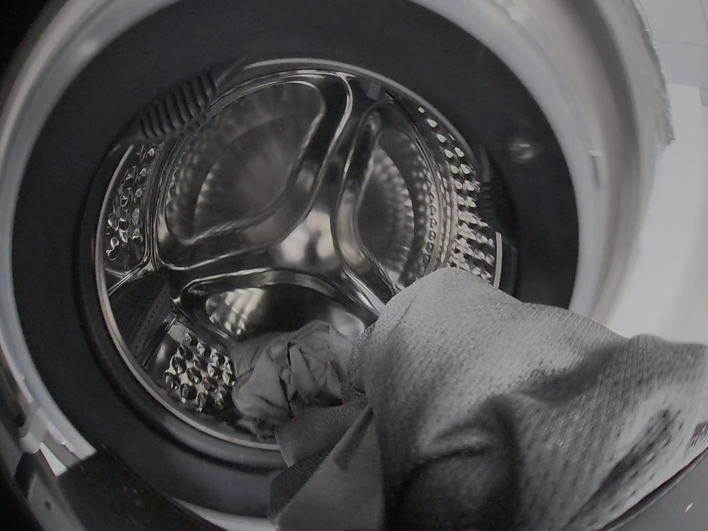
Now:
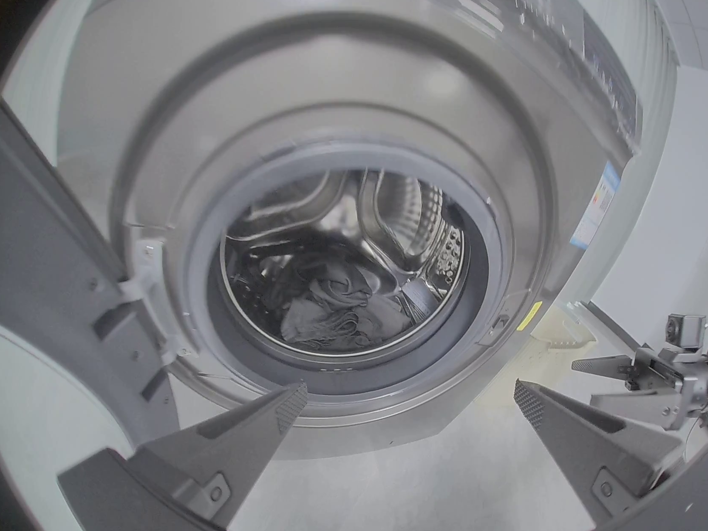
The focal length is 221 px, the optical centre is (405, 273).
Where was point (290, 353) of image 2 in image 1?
[230, 444]
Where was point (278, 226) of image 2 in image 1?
[226, 251]
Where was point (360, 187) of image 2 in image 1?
[336, 197]
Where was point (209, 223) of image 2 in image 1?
moved
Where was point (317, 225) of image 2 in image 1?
[278, 250]
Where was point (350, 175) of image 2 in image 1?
[323, 181]
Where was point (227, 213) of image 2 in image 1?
moved
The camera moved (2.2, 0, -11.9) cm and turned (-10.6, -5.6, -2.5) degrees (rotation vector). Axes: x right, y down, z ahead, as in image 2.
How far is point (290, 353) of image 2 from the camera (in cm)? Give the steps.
In image 1: (230, 444)
Lens distortion: too large to triangulate
Depth ≈ 28.7 cm
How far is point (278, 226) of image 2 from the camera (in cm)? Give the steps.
In image 1: (226, 251)
Lens distortion: too large to triangulate
Depth ≈ 39.6 cm
